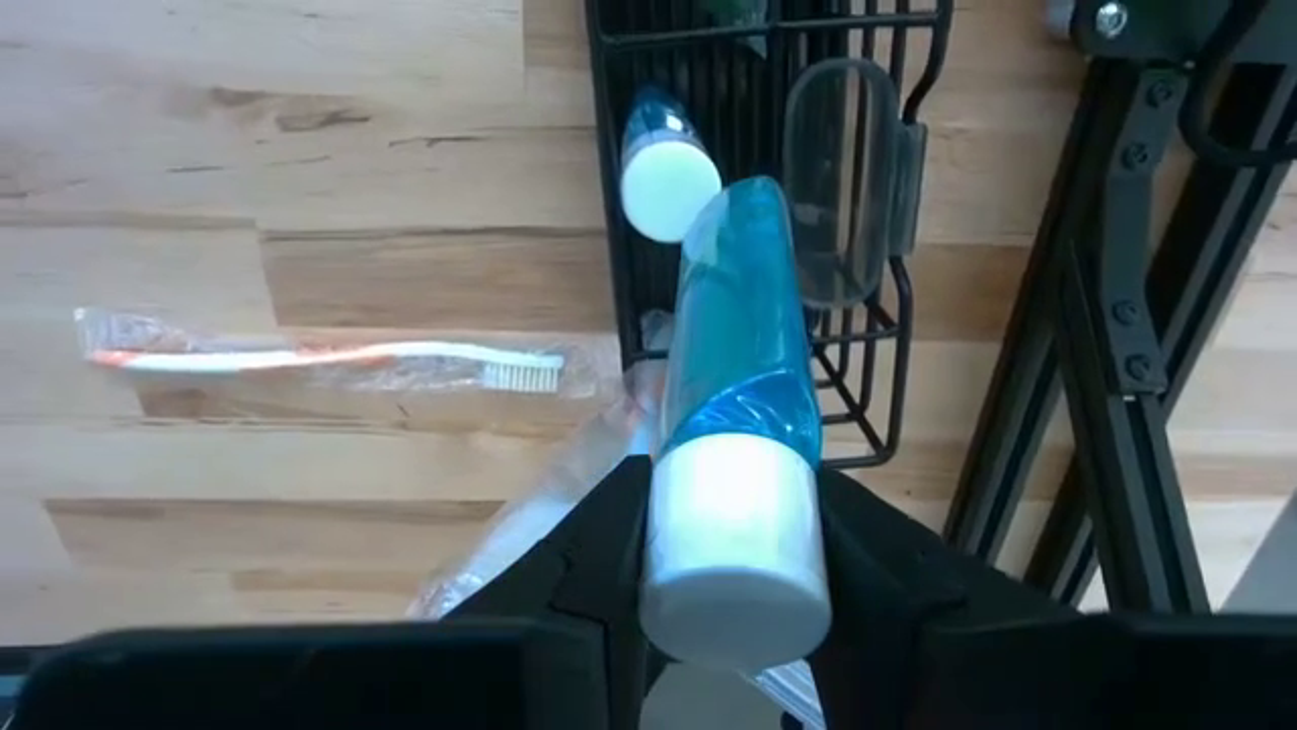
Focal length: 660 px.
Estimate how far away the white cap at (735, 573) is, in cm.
8.2
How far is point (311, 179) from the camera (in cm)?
23.2
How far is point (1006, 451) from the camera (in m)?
0.29
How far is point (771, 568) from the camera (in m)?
0.07
